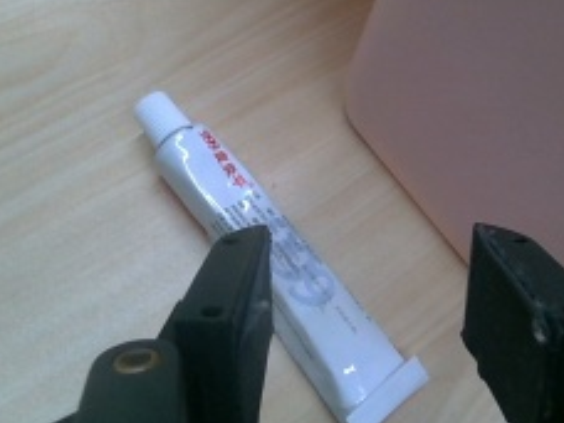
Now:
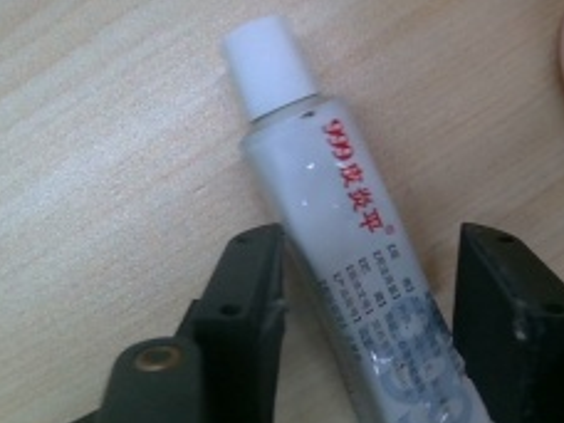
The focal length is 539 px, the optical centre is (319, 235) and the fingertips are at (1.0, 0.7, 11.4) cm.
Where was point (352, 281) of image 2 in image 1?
[236, 212]
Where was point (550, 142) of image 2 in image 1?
[350, 158]
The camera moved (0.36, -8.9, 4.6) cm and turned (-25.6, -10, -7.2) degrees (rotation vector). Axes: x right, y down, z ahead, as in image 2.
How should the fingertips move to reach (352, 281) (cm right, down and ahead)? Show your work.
Same point in image 1: (236, 212)
Lens distortion: small
With the camera's turn undone = (236, 212) rotated by (25.6, 10, 7.2) degrees = (348, -56)
Parallax in y = -56 - 281 = -337 px
Pixels from centre = -56 - 235 = -291 px
Depth = (focal length * move down - pixels from centre * move ahead) / parallax = (539 * (-8.9) - (-291) * 4.6) / (-337) = (-4797.1 - (-1338.6)) / (-337) = -3458.5 / (-337) = 10.3 cm
Right of the camera = (x - centre x) * depth / focal length = (352 - 319) * 10.3 / 539 = 0.6 cm
Down from the camera = (y - centre y) * depth / focal length = (281 - 235) * 10.3 / 539 = 0.9 cm
From the fingertips = (right, down, depth) - fingertips = (0.6, 0.9, 10.3) - (1.0, 0.7, 11.4) = (-0.4, 0.2, -1.1) cm
Between the fingers? yes
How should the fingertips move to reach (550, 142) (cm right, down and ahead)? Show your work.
Same point in image 1: (350, 158)
Lens distortion: small
With the camera's turn undone = (350, 158) rotated by (25.6, 10, 7.2) degrees = (493, -119)
Parallax in y = -119 - 142 = -261 px
Pixels from centre = -119 - 235 = -354 px
Depth = (focal length * move down - pixels from centre * move ahead) / parallax = (539 * (-8.9) - (-354) * 4.6) / (-261) = (-4797.1 - (-1628.4)) / (-261) = -3168.7 / (-261) = 12.1 cm
Right of the camera = (x - centre x) * depth / focal length = (550 - 319) * 12.1 / 539 = 5.2 cm
Down from the camera = (y - centre y) * depth / focal length = (142 - 235) * 12.1 / 539 = -2.1 cm
From the fingertips = (right, down, depth) - fingertips = (5.2, -2.1, 12.1) - (1.0, 0.7, 11.4) = (4.2, -2.8, 0.7) cm
Between the fingers? no
